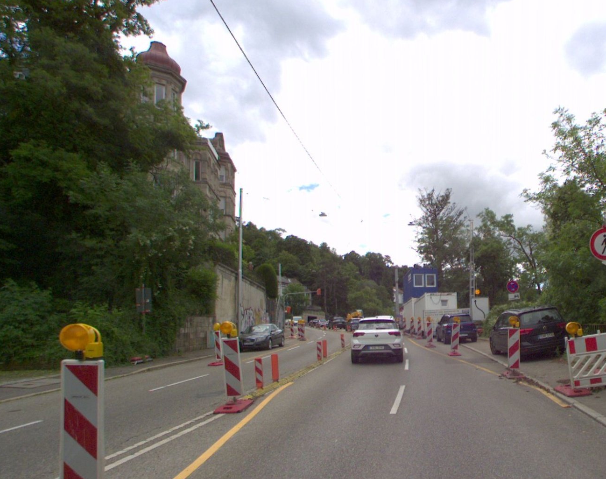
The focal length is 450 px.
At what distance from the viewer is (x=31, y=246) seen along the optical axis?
26.3 meters

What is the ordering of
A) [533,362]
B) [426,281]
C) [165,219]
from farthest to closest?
1. [426,281]
2. [165,219]
3. [533,362]

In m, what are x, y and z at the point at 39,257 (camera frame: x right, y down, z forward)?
(-11.90, 1.13, 25.46)

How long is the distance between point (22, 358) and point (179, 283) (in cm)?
1027

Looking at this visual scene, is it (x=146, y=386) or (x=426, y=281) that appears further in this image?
(x=426, y=281)

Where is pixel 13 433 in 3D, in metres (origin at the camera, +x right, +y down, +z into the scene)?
(-4.16, 2.92, 7.67)

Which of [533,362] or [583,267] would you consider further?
[583,267]

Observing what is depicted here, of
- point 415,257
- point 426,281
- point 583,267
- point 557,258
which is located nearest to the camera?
point 583,267

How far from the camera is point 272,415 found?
7.22 meters

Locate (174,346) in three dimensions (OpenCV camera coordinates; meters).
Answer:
(-5.63, 4.97, 22.58)

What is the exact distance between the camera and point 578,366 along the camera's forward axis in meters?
9.81

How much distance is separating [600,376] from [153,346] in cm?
1792

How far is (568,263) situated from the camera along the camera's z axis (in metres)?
13.5

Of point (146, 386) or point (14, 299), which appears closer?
point (146, 386)

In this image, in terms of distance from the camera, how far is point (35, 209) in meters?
26.3

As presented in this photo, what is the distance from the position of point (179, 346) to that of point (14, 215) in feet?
31.1

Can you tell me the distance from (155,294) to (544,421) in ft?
63.7

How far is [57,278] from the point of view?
24.7m

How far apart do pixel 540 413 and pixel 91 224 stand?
21.7 m

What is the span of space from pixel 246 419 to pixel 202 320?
19195 mm

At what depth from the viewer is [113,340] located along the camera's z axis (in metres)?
18.4

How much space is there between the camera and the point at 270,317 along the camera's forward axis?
140 ft

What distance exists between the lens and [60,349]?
60.1ft
